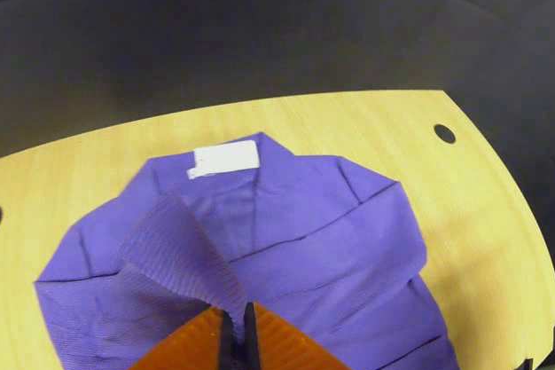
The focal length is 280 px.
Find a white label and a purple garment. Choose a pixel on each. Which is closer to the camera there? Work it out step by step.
White label: at (227, 157), depth ≈ 43.0 cm
Purple garment: at (286, 235), depth ≈ 34.8 cm
Depths: 34.8 < 43.0
Closer to the camera: purple garment
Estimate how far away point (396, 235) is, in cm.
34.1
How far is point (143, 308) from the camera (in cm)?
28.4
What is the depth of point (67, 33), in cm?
24.1
